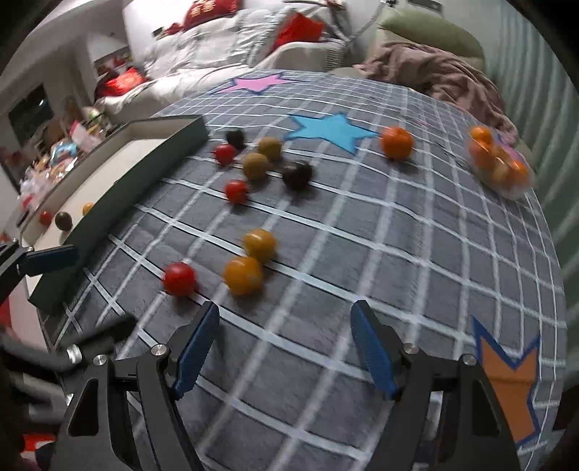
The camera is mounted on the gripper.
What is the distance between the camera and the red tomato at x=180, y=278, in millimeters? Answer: Somewhere near 122 millimeters.
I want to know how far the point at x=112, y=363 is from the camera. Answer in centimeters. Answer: 6 centimeters or so.
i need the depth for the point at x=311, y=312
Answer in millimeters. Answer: 124 millimeters, roughly.
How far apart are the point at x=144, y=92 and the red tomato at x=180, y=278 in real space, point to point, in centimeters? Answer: Best guess: 208 centimeters.
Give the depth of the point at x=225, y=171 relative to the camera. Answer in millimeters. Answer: Approximately 208 millimeters.
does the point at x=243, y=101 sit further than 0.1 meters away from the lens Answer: Yes.
